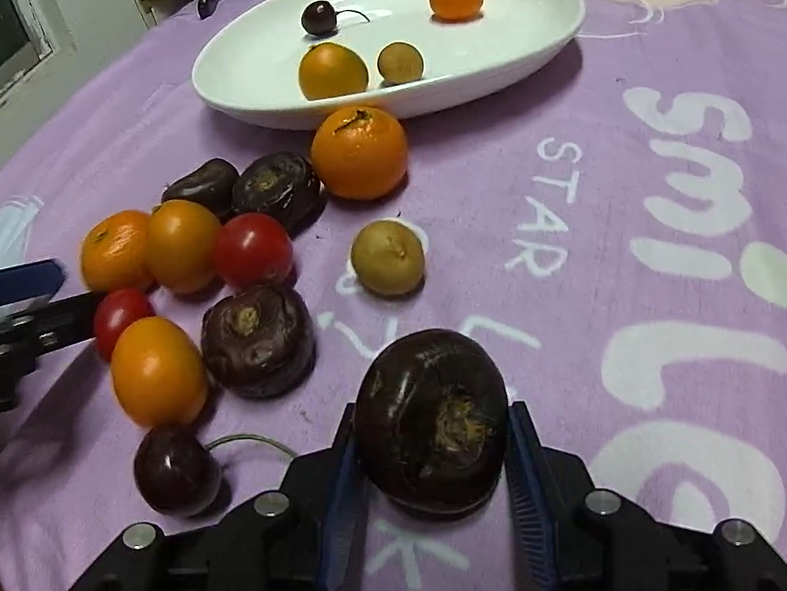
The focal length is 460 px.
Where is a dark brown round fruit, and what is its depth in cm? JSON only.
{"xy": [431, 414], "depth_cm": 10.1}
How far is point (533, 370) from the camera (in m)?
0.14
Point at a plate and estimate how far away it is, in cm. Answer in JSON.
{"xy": [243, 75], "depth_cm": 26.9}
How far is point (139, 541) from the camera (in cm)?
6.0
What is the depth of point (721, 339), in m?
0.13
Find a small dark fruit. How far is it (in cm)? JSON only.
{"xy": [259, 336], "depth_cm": 13.5}
